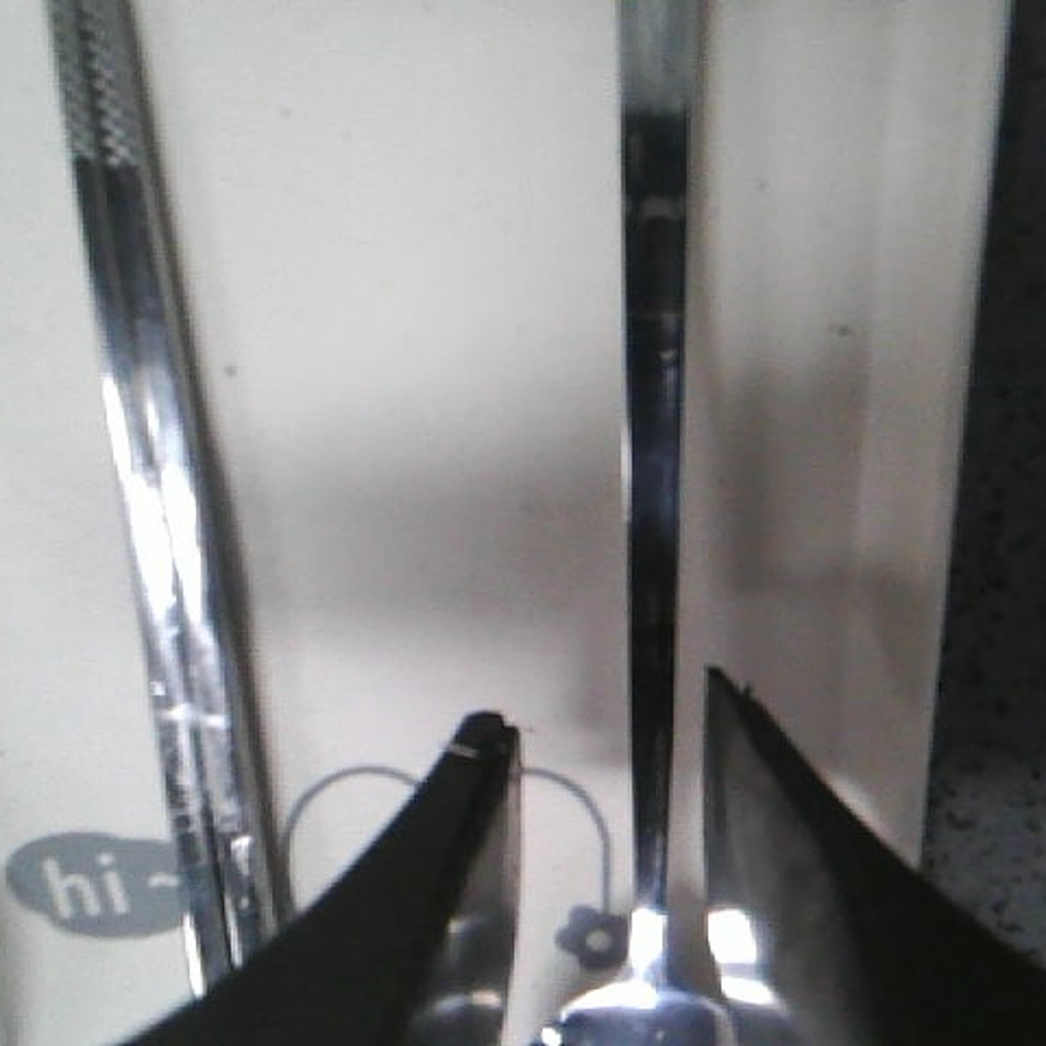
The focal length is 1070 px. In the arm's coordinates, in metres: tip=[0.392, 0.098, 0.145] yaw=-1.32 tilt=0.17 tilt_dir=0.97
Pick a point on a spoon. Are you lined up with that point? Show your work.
Spoon: at (643, 1007)
Where the gripper would land: (645, 688)
Gap right in the image ≈ -0.002 m
Gap up in the image ≈ -0.050 m
Image right, in the arm's axes = (cos(yaw), sin(yaw)) = (cos(-1.32), sin(-1.32)) = (0.248, -0.969)
Image up, in the arm's axes = (-sin(yaw), cos(yaw)) = (0.969, 0.248)
Move = gap right × image right + gap up × image up = -0.002 × (0.248, -0.969) + (-0.050) × (0.969, 0.248) = (-0.049, -0.010) m
Target = tip + move = (0.392, 0.098) + (-0.049, -0.010) = (0.343, 0.088) m
Length of the move = √((-0.049)² + (-0.010)²) = 0.050 m
Lined up (within 0.02 m)? 0.050 ≥ 0.02, so no
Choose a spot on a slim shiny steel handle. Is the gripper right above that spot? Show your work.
Slim shiny steel handle: at (151, 412)
Where the gripper would land: (645, 688)
Gap right in the image ≈ -0.061 m
Gap up in the image ≈ 0.038 m
Image right, in the arm's axes = (cos(yaw), sin(yaw)) = (cos(-1.32), sin(-1.32)) = (0.248, -0.969)
Image up, in the arm's axes = (-sin(yaw), cos(yaw)) = (0.969, 0.248)
Move = gap right × image right + gap up × image up = -0.061 × (0.248, -0.969) + 0.038 × (0.969, 0.248) = (0.022, 0.069) m
Target = tip + move = (0.392, 0.098) + (0.022, 0.069) = (0.414, 0.167) m
Length of the move = √(0.022² + 0.069²) = 0.072 m
Lined up (within 0.02 m)? 0.072 ≥ 0.02, so no
